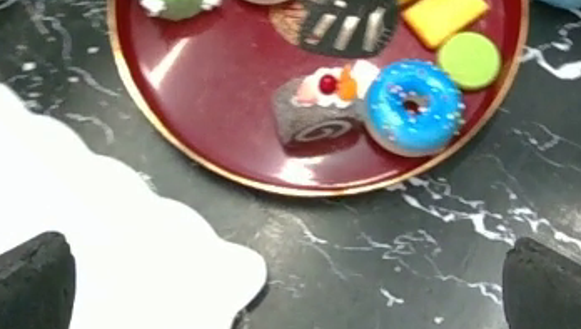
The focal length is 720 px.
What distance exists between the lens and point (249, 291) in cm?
46.8

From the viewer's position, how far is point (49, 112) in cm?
52.8

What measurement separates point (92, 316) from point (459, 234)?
0.858ft

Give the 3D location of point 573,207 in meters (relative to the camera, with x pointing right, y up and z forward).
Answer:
(0.199, -0.031, 0.505)

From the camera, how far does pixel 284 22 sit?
1.774 feet

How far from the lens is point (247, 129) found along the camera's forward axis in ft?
1.701

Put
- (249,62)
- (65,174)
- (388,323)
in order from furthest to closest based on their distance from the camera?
(249,62) → (388,323) → (65,174)

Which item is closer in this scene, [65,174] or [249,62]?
[65,174]

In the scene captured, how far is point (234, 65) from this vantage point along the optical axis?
1.744 feet

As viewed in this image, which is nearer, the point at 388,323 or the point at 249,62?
the point at 388,323

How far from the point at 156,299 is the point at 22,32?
0.956 feet

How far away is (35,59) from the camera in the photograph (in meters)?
0.539

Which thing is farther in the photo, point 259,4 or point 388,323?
point 259,4

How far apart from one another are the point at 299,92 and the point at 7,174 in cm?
19.2

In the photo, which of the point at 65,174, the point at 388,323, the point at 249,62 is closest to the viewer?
the point at 65,174

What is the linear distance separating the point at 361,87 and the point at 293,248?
0.404 ft

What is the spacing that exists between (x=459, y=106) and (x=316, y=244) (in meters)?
0.137

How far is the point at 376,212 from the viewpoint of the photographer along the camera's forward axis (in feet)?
1.660

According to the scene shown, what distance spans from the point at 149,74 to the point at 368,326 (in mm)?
237

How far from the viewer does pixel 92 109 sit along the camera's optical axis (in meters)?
0.528

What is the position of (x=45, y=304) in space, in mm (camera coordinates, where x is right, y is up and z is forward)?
(-45, -26, 133)

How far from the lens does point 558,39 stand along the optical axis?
1.772ft

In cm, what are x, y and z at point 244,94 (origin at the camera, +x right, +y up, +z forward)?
(-3.3, 5.1, 52.6)
